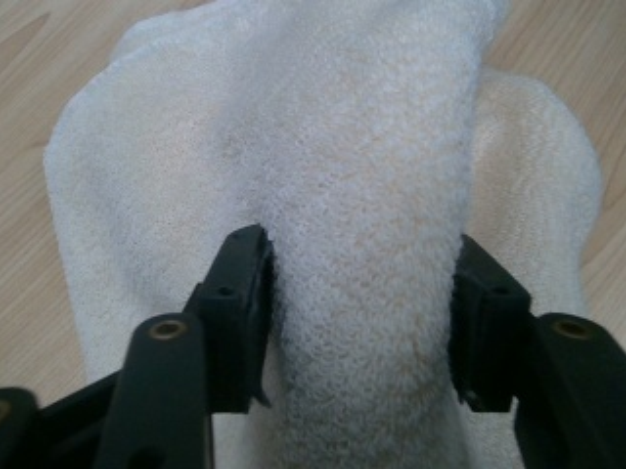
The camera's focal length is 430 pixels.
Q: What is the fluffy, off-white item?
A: A towel
Q: Does point (623,307) sit beyond the 10 centimeters mark from the camera? (Y/N)
A: Y
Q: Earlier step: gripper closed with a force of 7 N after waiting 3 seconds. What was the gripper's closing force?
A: 7 N
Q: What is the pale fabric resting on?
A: The pale fabric is on a wood-grain surface.
Q: Which is the far one, the towel @ (357,196) or point (128,255)?
A: Point (128,255)
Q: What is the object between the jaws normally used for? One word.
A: Drying
